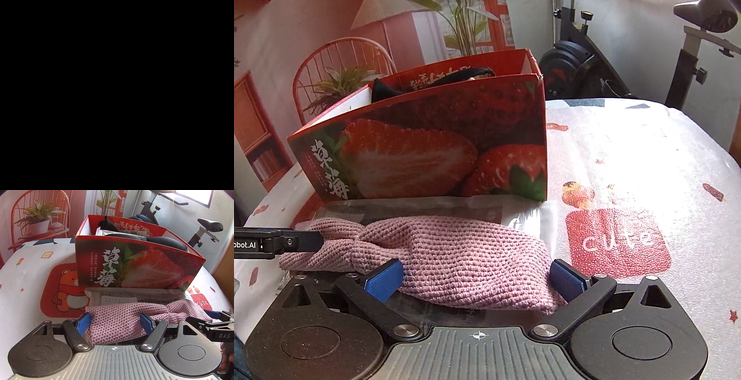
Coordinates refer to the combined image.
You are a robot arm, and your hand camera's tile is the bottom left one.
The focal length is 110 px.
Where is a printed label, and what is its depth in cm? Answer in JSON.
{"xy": [117, 300], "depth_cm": 20.8}
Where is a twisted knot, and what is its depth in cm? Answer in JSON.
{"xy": [131, 315], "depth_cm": 15.4}
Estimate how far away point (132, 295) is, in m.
0.23
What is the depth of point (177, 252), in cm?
18.5
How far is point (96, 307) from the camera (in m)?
0.16
